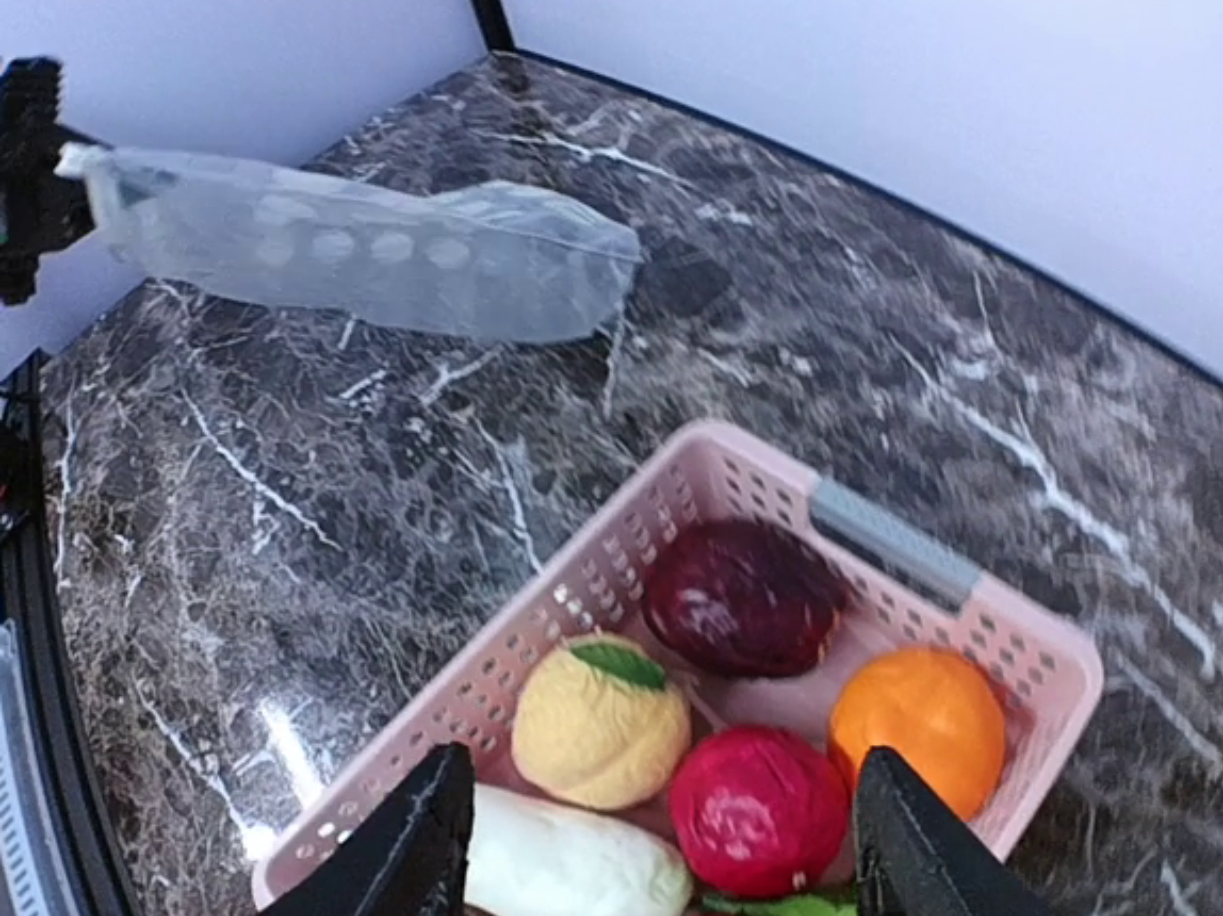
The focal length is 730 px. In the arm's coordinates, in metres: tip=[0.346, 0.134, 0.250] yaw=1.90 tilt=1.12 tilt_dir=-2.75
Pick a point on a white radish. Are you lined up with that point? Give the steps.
White radish: at (567, 863)
Spot straight below the gripper: (737, 857)
Error right in the picture ≈ -0.067 m
Error up in the picture ≈ -0.001 m
Picture right, in the arm's axes = (cos(yaw), sin(yaw)) = (cos(1.90), sin(1.90)) = (-0.323, 0.946)
Picture up, in the arm's axes = (-sin(yaw), cos(yaw)) = (-0.946, -0.323)
Move = error right · picture right + error up · picture up = -0.067 · (-0.323, 0.946) + (-0.001) · (-0.946, -0.323) = (0.023, -0.063) m
Target = tip + move = (0.346, 0.134) + (0.023, -0.063) = (0.369, 0.071) m
Distance to move = √(0.023² + (-0.063)²) = 0.067 m
Lined up (within 0.02 m)? 0.067 ≥ 0.02, so no
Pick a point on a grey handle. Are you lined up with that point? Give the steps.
Grey handle: at (895, 544)
Spot straight below the gripper: (737, 857)
Error right in the picture ≈ 0.069 m
Error up in the picture ≈ 0.114 m
Picture right, in the arm's axes = (cos(yaw), sin(yaw)) = (cos(1.90), sin(1.90)) = (-0.323, 0.946)
Picture up, in the arm's axes = (-sin(yaw), cos(yaw)) = (-0.946, -0.323)
Move = error right · picture right + error up · picture up = 0.069 · (-0.323, 0.946) + 0.114 · (-0.946, -0.323) = (-0.130, 0.028) m
Target = tip + move = (0.346, 0.134) + (-0.130, 0.028) = (0.216, 0.162) m
Distance to move = √((-0.130)² + 0.028²) = 0.133 m
Lined up (within 0.02 m)? 0.133 ≥ 0.02, so no
